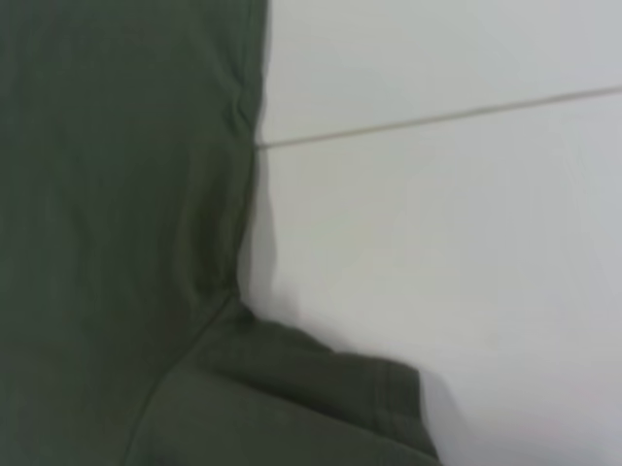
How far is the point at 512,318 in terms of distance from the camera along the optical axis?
27.5cm

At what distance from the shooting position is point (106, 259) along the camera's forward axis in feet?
1.12

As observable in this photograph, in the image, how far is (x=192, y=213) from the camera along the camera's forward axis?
34.7 centimetres

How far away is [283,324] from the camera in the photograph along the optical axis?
29.8cm

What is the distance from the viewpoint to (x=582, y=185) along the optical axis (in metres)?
0.31

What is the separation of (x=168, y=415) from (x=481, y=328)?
154 millimetres

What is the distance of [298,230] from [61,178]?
166mm

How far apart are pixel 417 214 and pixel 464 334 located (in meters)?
0.07

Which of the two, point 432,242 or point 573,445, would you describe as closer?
point 573,445

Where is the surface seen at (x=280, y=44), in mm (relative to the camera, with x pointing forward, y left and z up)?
(402, 25, 129)

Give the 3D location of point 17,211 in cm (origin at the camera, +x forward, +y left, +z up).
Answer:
(37.5, 18.9, 1.4)

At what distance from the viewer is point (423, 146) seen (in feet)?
1.12

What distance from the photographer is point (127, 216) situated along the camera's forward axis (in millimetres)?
356

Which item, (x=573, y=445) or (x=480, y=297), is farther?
(x=480, y=297)

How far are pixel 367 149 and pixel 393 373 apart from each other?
0.457 ft

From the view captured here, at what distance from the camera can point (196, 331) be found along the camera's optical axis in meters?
0.31

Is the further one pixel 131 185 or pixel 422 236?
pixel 131 185
